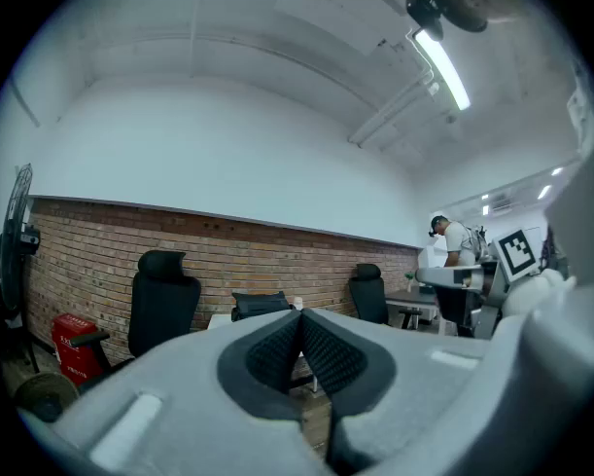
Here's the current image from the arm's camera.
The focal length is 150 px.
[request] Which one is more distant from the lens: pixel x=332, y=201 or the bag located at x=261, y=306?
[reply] Pixel x=332, y=201, I'd say.
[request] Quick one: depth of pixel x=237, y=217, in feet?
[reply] Approximately 3.2 ft.
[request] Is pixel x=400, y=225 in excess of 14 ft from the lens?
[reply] no
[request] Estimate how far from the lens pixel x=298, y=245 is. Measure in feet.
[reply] Somewhere near 4.1 ft.
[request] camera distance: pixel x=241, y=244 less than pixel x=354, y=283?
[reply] yes
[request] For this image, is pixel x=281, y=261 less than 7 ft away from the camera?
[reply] yes
